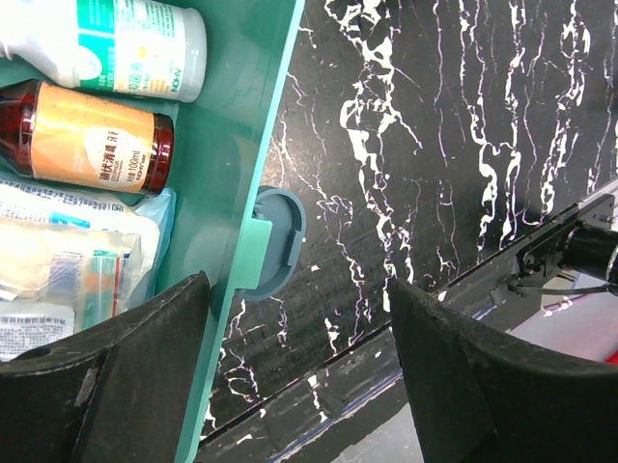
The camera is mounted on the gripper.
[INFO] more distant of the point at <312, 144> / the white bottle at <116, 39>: The point at <312, 144>.
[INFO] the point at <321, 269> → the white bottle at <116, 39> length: 0.213 m.
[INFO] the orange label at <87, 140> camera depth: 0.167 m.
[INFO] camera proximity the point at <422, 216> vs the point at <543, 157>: The point at <422, 216>.
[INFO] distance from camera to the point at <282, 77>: 0.120 m.
